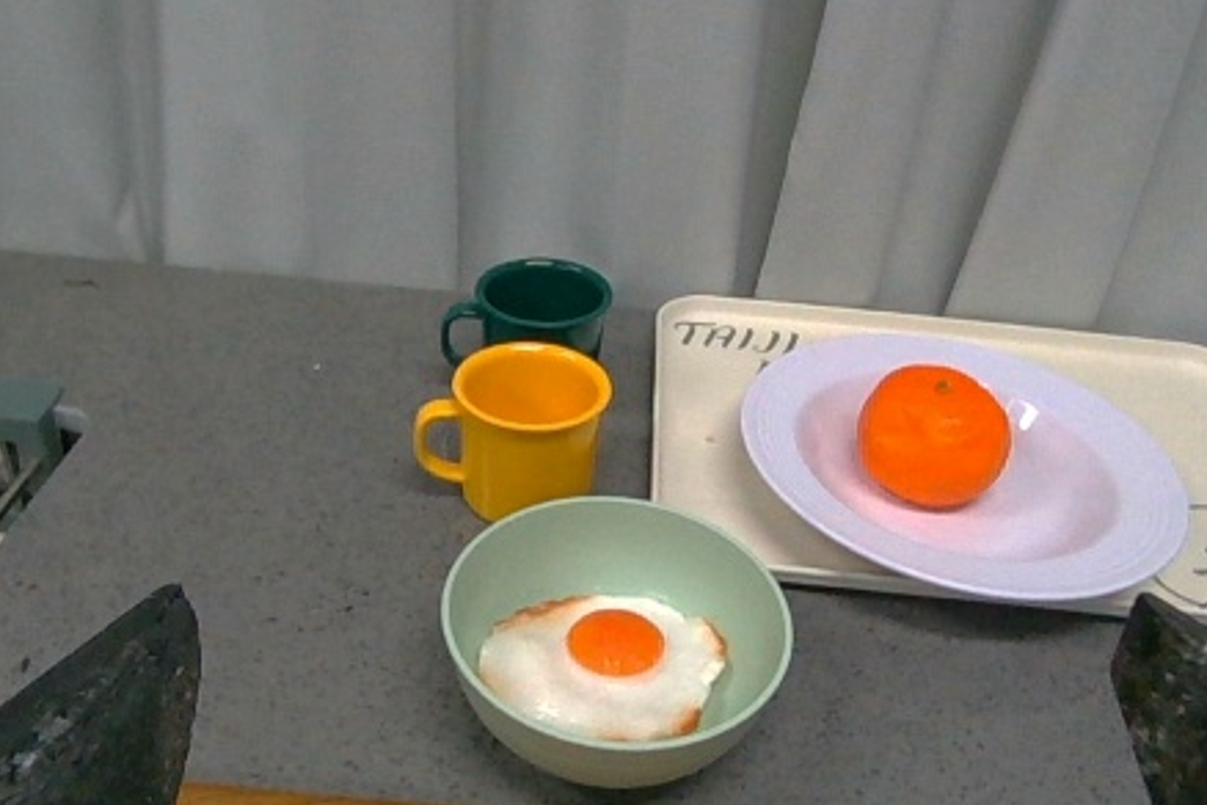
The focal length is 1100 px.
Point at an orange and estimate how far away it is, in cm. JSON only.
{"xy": [930, 431], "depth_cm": 54.5}
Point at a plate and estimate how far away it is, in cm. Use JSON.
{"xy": [1084, 514], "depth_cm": 57.6}
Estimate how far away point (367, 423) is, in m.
0.623
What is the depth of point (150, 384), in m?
0.649
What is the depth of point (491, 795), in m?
0.414
